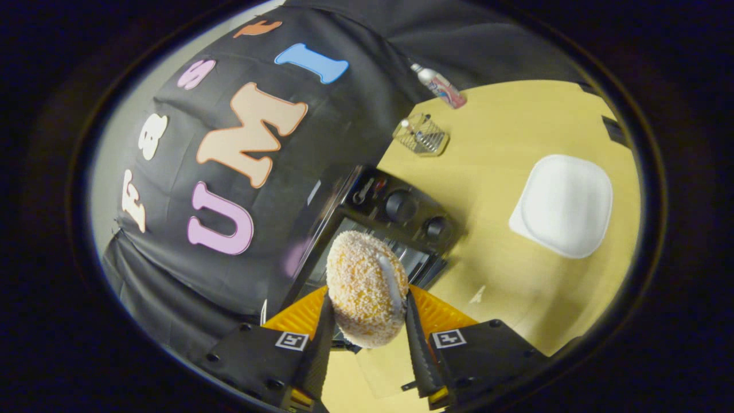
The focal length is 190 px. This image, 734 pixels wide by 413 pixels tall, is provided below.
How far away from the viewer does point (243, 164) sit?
20.56 inches

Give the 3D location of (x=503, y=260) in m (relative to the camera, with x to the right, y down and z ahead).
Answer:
(0.175, 0.070, 0.198)

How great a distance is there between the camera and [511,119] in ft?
0.861

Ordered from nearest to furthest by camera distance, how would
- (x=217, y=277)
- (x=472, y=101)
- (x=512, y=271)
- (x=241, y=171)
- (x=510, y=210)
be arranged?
1. (x=512, y=271)
2. (x=510, y=210)
3. (x=472, y=101)
4. (x=241, y=171)
5. (x=217, y=277)

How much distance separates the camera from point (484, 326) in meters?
0.062

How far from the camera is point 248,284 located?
0.674 m

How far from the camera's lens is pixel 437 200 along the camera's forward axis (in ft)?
1.155

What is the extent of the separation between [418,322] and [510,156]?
0.328 m

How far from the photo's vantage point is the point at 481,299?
0.192m

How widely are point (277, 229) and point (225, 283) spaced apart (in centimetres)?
46.2

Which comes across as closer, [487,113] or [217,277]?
[487,113]

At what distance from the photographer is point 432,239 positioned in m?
0.223

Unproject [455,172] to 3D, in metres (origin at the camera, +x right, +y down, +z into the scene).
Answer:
(0.168, -0.095, 0.345)

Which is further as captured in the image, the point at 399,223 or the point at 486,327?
the point at 399,223

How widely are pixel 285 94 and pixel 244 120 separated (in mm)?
178

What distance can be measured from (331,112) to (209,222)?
672mm

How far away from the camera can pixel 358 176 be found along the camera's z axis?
166 mm

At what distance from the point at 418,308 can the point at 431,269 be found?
16.0 centimetres

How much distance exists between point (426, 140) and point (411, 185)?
0.875 feet

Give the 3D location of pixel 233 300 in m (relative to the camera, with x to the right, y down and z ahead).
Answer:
(-0.700, 0.503, 0.661)

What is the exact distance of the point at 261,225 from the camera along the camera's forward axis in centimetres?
62.3

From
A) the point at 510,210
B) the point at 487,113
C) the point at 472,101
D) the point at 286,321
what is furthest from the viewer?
the point at 472,101

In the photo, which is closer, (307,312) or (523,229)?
(307,312)
